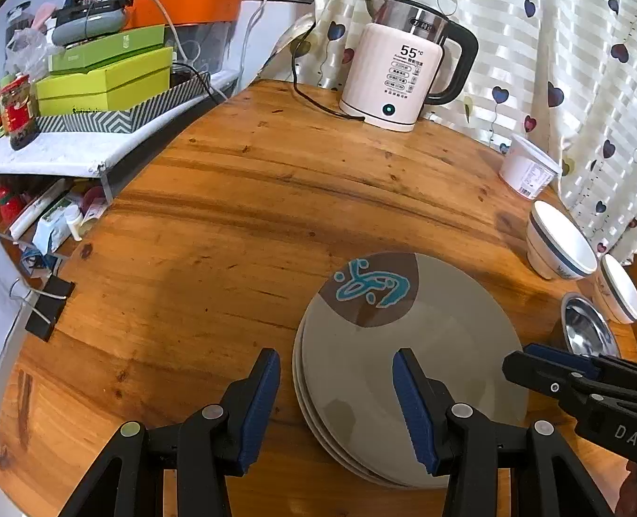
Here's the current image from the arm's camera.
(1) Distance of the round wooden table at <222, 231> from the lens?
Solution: 21.9 centimetres
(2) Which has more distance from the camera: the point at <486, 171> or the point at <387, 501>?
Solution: the point at <486, 171>
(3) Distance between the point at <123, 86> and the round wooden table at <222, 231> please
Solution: 31.7 centimetres
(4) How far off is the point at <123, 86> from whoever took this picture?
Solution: 28.9 centimetres
